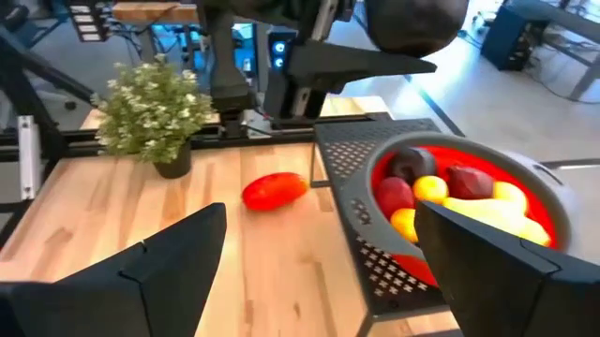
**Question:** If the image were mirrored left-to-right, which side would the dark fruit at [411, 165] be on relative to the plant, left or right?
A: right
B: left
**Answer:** B: left

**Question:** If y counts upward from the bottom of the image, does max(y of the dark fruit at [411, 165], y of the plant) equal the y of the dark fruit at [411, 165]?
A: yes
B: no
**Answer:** B: no

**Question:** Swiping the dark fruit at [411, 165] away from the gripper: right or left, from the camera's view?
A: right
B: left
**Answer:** A: right

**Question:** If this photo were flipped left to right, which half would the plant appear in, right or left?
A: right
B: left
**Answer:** A: right

